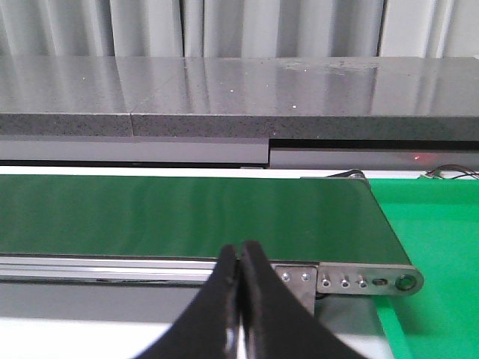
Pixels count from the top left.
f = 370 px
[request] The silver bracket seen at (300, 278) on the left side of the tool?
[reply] Nope
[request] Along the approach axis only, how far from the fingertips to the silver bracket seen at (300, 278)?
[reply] 6.0 in
